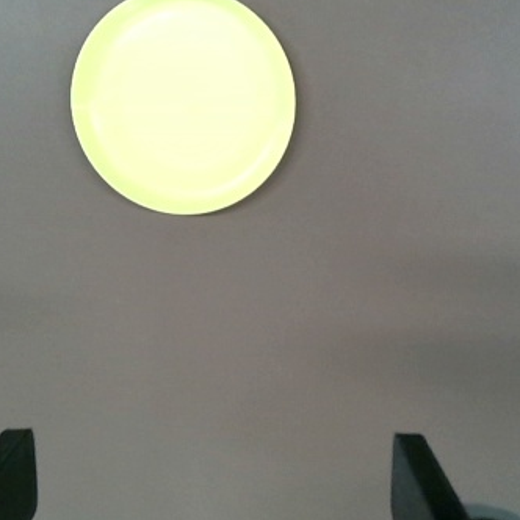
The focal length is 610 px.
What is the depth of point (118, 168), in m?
0.517
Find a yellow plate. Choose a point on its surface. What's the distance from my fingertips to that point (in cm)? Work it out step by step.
Where the fingertips would meet: at (220, 448), depth ≈ 16.4 cm
Yellow plate: at (182, 77), depth ≈ 50.4 cm
Ahead = object depth - fingertip depth = 50.4 - 16.4 = 34.0 cm
Right of the fingertips ≈ -5.4 cm
Down from the fingertips ≈ -18.5 cm
Straight-line distance = √(ahead² + right² + down²) = √(34.0² + (-5.4)² + (-18.5)²) = 39.1 cm
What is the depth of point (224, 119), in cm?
51.0
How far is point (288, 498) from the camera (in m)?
0.589
